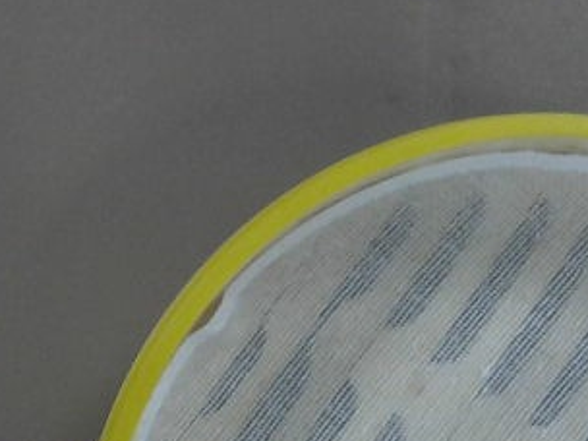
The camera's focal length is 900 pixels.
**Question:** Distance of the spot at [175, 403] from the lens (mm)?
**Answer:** 233 millimetres.

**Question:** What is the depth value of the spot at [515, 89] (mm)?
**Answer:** 283 millimetres.

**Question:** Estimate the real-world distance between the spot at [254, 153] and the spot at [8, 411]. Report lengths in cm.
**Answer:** 10.5 centimetres.

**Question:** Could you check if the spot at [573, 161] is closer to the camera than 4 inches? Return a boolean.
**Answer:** False

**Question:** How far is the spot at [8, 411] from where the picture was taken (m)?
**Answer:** 0.251 metres.

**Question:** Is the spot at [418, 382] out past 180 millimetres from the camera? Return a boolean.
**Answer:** True

